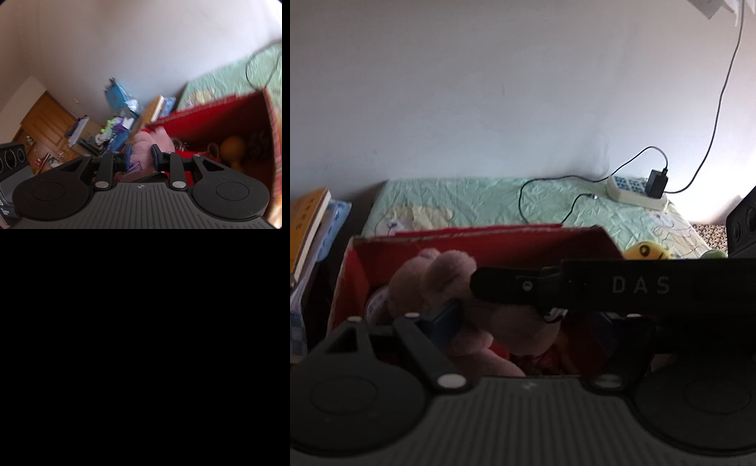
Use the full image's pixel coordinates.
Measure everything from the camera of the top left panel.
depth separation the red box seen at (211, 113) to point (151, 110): 16.6 inches
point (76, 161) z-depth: 3.1 inches
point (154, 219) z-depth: 1.4 inches
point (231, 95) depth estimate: 6.8 inches
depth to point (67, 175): 2.2 inches
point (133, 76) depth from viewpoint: 31.4 inches
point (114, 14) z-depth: 19.4 inches
